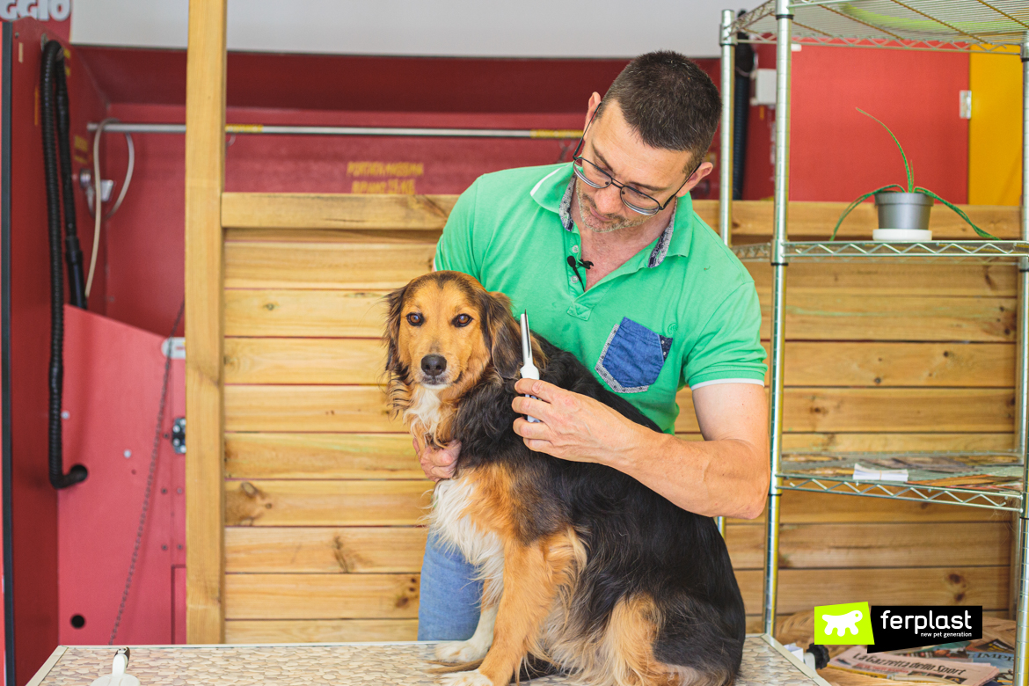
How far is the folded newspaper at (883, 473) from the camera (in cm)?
201.0
